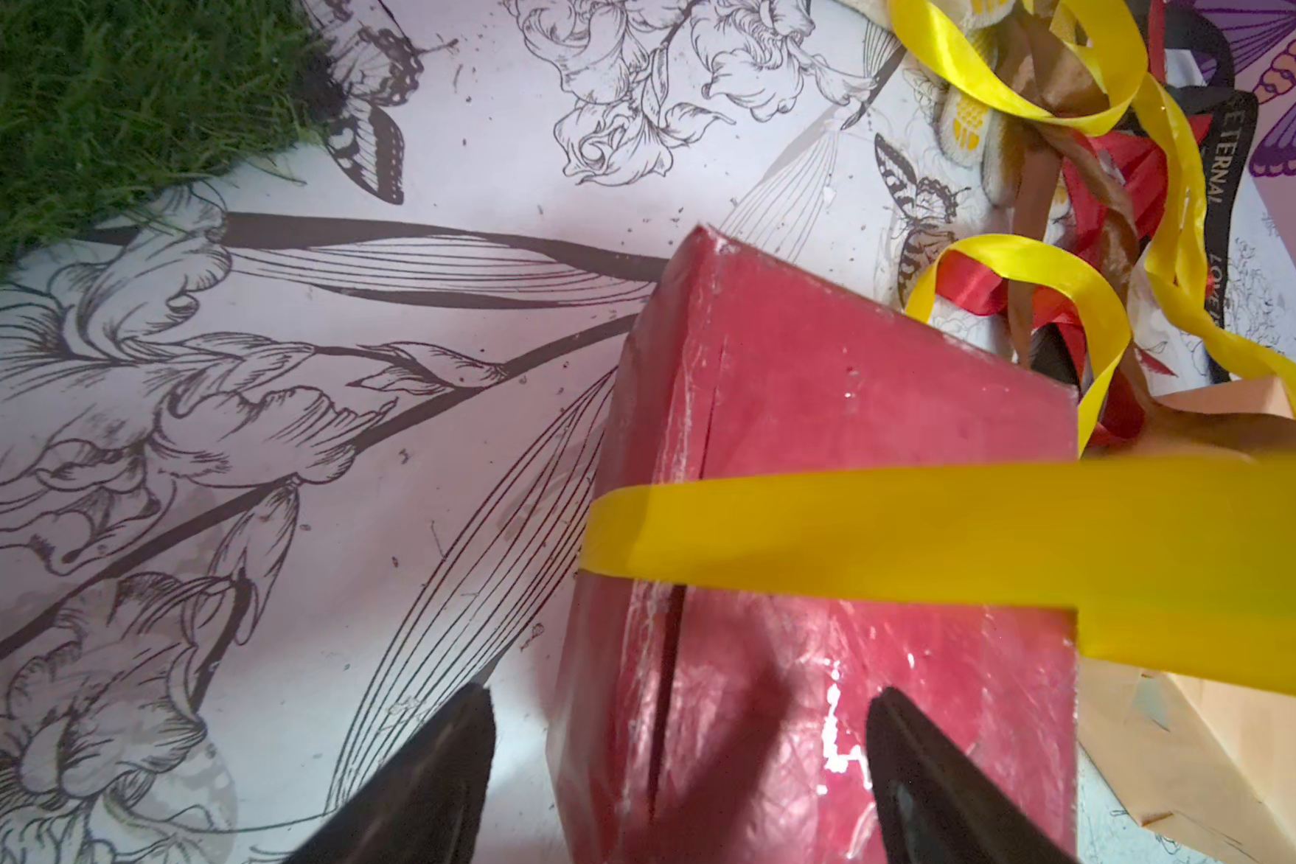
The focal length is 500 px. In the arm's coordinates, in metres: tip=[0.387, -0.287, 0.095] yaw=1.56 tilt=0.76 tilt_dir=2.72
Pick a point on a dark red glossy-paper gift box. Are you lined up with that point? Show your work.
Dark red glossy-paper gift box: at (715, 689)
Where the gripper would land if lowered straight down: (676, 707)
Error right in the picture ≈ 0.008 m
Error up in the picture ≈ 0.003 m
Picture right, in the arm's axes = (cos(yaw), sin(yaw)) = (cos(1.56), sin(1.56)) = (0.011, 1.000)
Picture up, in the arm's axes = (-sin(yaw), cos(yaw)) = (-1.000, 0.011)
Move = error right * picture right + error up * picture up = 0.008 * (0.011, 1.000) + 0.003 * (-1.000, 0.011) = (-0.003, 0.008) m
Target = tip + move = (0.387, -0.287) + (-0.003, 0.008) = (0.384, -0.279) m
Distance to move = sqrt((-0.003)^2 + 0.008^2) = 0.009 m
Lined up (within 0.02 m)? 0.009 < 0.02, so yes
